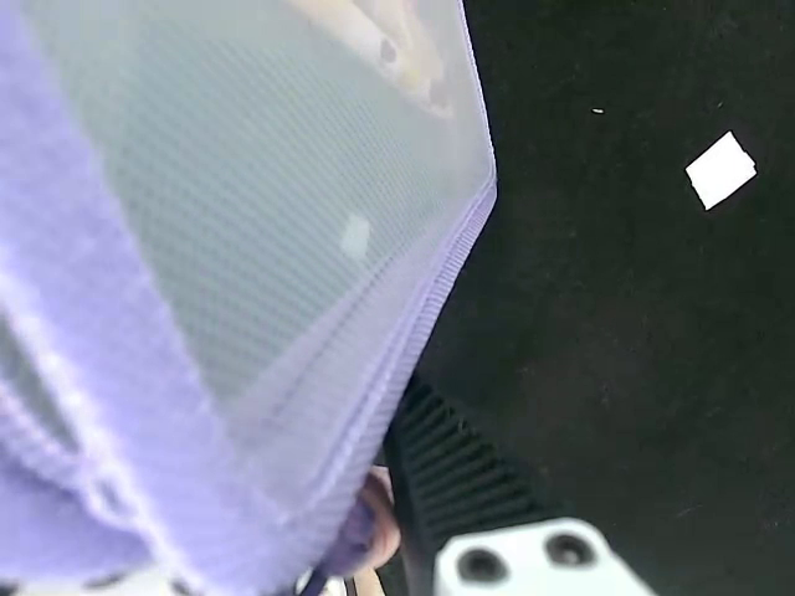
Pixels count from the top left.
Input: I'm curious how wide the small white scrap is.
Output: Approx. 2.4 cm
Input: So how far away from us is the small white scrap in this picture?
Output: Approx. 23.7 cm
